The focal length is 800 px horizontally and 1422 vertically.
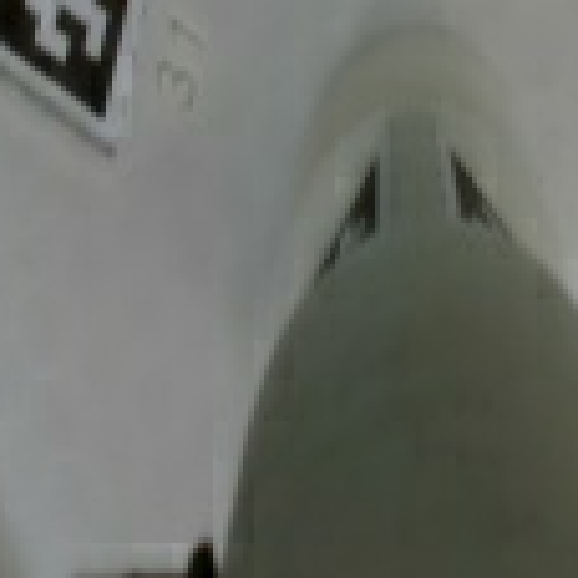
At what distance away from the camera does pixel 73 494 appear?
15.2 cm

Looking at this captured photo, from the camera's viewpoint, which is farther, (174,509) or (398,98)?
(174,509)

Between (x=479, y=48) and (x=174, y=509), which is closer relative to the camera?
(x=479, y=48)

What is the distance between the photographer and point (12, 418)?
0.493ft

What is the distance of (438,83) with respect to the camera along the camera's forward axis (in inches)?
5.01

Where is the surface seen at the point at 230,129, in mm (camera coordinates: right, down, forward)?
(-10, -15, 134)

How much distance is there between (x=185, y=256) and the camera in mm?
140

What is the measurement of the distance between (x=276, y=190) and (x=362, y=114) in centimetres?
1.7

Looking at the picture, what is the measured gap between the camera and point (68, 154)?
13.8cm

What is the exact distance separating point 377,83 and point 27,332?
0.07m

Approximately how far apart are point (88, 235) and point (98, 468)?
0.083 feet

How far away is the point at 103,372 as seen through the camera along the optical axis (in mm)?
146

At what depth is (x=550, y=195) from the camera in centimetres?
13.0

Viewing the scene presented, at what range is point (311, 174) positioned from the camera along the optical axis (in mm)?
133

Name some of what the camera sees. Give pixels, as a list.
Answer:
- leg (428,463)

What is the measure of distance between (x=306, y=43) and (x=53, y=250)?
0.05 meters

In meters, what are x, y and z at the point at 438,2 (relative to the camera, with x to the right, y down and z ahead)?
(0.024, -0.026, 0.125)
